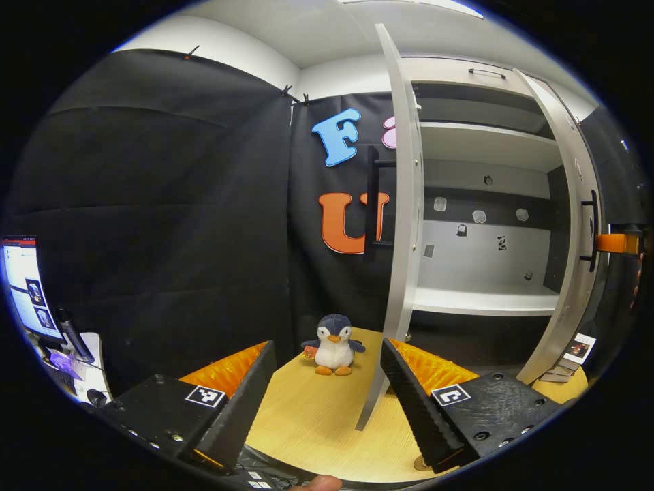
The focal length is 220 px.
How far back from the lens is the small toy penguin @ (334, 345)? -> 24 inches
Depth estimate for pixel (332, 111), please. -> 38 inches
Which has the larger depth value, pixel (322, 106) or the cabinet @ (486, 204)? -> pixel (322, 106)
Need depth of pixel (364, 128) from the camera. -> 36 inches
Is pixel (298, 111) in excess of 20 inches from the lens? True or false? -> true
